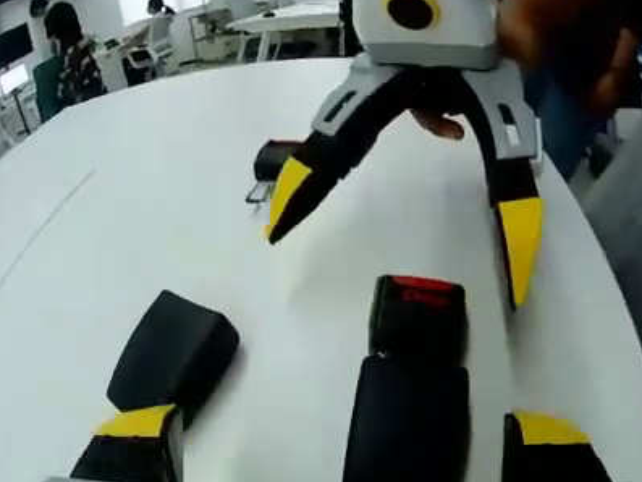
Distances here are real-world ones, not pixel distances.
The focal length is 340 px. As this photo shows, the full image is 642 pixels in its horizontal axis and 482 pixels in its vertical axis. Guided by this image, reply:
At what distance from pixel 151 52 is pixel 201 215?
13.122 ft

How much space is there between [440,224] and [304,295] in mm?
116

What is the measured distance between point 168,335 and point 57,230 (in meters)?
0.260

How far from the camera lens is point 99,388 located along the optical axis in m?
0.165

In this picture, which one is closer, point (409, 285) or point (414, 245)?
point (409, 285)

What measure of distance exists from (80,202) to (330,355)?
0.345 metres

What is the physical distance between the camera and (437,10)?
133 millimetres

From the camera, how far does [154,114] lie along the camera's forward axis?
1.697 feet

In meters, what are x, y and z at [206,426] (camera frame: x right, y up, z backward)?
(-0.060, -0.094, -0.150)

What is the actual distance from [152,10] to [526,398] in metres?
4.696

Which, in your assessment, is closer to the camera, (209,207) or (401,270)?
(401,270)

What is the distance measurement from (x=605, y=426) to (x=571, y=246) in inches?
5.64

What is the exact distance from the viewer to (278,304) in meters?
0.204

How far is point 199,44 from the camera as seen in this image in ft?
11.904

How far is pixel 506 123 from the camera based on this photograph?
0.482 feet

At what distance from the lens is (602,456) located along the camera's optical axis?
105mm

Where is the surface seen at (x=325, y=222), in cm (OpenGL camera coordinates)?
(0.4, 1.4, -25.6)

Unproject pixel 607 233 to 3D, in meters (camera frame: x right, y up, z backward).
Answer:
(0.253, 0.009, -0.226)

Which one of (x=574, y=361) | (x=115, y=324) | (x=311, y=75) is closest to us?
(x=574, y=361)

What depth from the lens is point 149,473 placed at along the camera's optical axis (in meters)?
0.061

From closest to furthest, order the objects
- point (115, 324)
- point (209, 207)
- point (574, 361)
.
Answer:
1. point (574, 361)
2. point (115, 324)
3. point (209, 207)

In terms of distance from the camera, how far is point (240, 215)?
272 mm

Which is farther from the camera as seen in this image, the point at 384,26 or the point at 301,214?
the point at 301,214
